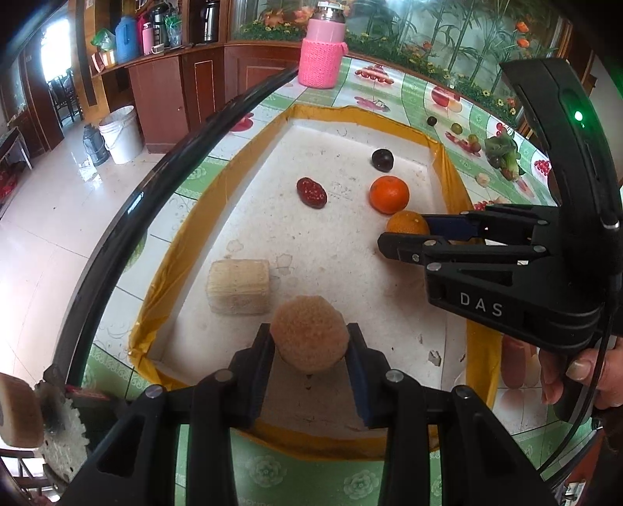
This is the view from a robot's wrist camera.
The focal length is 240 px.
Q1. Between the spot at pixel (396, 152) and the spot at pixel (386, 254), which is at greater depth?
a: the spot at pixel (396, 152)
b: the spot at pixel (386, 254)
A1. a

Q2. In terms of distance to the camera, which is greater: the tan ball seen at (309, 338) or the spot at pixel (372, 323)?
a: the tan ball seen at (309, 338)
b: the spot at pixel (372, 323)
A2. b

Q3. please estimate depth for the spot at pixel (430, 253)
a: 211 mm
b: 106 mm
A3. b

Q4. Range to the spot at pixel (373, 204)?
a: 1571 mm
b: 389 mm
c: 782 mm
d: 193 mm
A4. d

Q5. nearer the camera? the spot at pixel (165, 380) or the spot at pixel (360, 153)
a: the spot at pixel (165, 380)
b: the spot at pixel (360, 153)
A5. a

